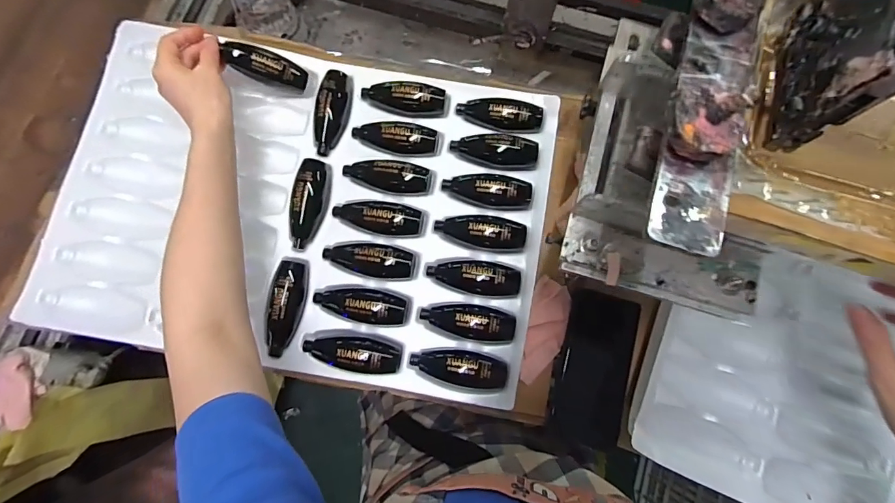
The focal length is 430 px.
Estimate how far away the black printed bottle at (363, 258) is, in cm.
46.3
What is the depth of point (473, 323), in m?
0.436
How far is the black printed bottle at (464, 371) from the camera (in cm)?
44.7
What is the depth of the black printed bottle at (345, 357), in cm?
45.1
